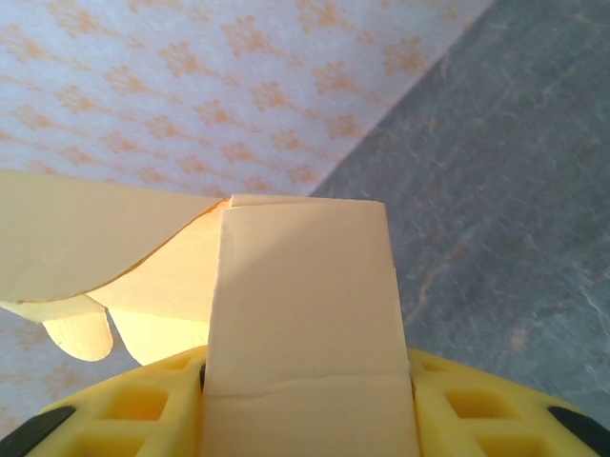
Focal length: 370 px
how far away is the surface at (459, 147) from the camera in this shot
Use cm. 39 centimetres
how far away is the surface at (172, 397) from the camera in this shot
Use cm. 7 centimetres
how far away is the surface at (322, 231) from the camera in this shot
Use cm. 9 centimetres
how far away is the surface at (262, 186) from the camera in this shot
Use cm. 72 centimetres
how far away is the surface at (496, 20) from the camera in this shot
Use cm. 39 centimetres
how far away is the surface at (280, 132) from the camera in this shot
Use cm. 59 centimetres
